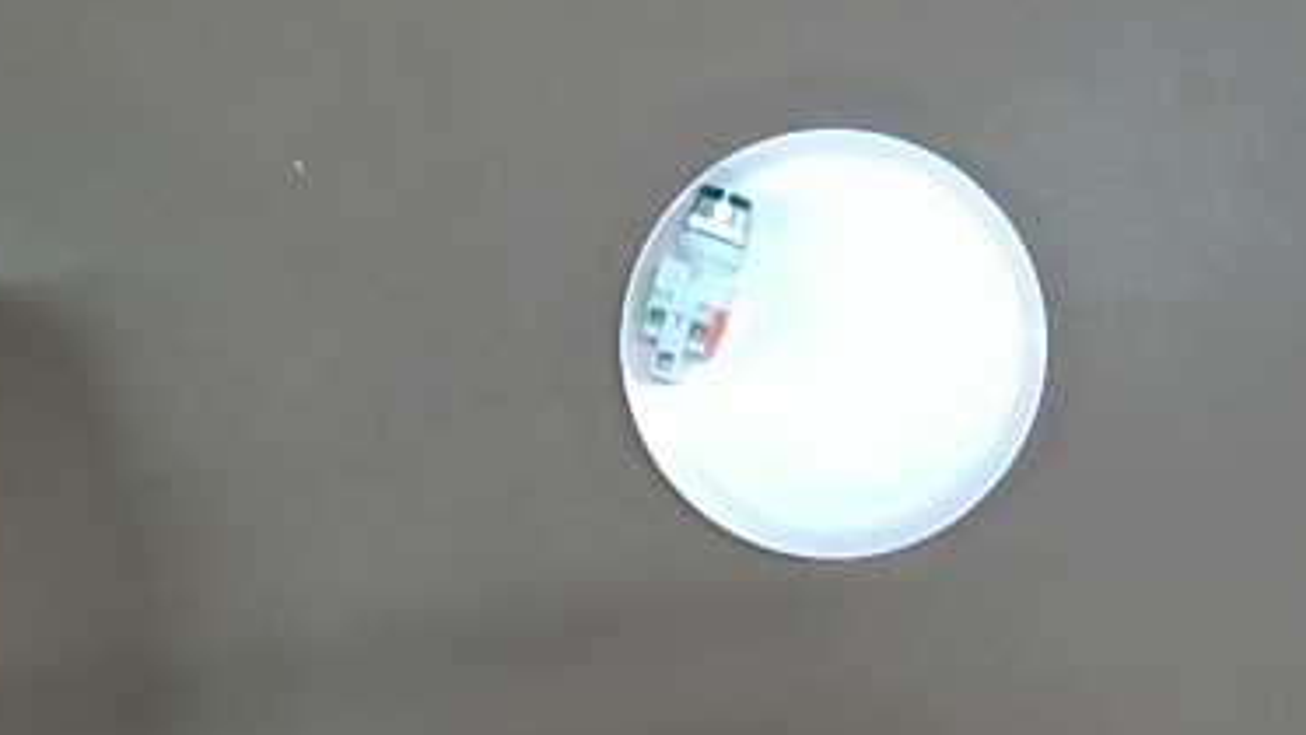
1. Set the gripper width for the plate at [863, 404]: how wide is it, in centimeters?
18.4
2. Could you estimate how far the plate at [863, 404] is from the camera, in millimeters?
604
